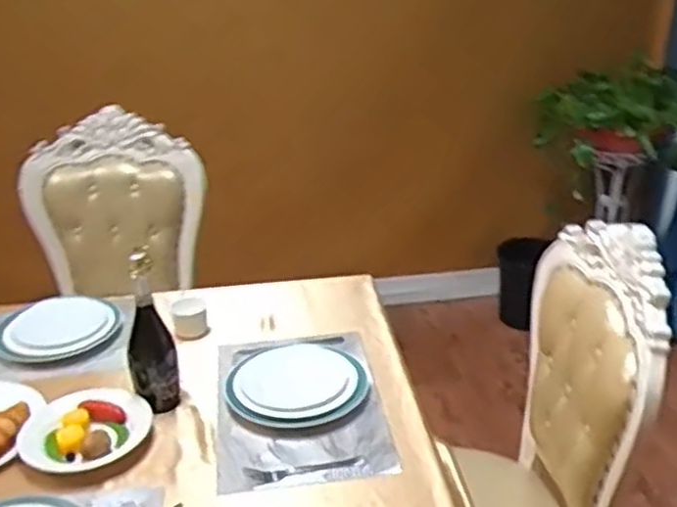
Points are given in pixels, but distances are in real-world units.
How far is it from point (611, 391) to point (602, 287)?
0.208 m

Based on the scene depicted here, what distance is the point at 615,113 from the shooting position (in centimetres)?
274.3

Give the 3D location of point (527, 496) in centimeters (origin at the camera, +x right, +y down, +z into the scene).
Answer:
(39.4, 50.7, 161.3)

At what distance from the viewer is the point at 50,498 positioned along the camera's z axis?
1229 mm

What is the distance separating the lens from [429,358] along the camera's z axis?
2628 millimetres

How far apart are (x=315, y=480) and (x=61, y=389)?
60.5 cm

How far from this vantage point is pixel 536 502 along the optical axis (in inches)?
62.93

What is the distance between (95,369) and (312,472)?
1.771ft

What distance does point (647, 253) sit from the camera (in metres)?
1.322

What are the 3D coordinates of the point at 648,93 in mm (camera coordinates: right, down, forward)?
(1056, -547, 2646)

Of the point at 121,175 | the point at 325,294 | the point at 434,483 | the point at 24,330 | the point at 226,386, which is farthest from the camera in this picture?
the point at 121,175

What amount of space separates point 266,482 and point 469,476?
23.00 inches

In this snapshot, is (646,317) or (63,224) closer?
(646,317)

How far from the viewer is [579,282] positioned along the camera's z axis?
5.076ft

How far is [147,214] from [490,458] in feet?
3.812

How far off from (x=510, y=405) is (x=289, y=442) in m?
1.267

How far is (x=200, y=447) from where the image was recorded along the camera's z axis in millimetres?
1337

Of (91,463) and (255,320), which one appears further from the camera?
(255,320)

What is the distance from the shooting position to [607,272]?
1.445m

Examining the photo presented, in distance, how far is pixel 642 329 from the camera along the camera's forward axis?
1269 mm

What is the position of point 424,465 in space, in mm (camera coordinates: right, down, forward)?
(143, 352, 1284)

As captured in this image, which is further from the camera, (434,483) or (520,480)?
(520,480)

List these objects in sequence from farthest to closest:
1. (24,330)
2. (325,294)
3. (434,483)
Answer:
(325,294), (24,330), (434,483)
